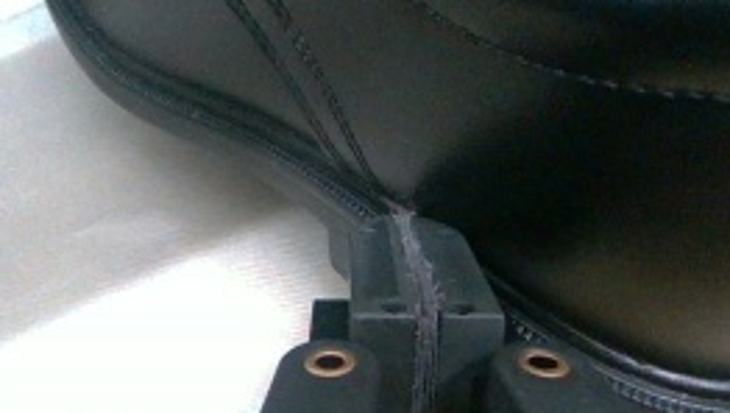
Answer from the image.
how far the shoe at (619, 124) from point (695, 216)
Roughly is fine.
2 centimeters
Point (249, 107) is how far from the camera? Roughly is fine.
13 centimeters
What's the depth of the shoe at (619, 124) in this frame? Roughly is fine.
8 centimeters
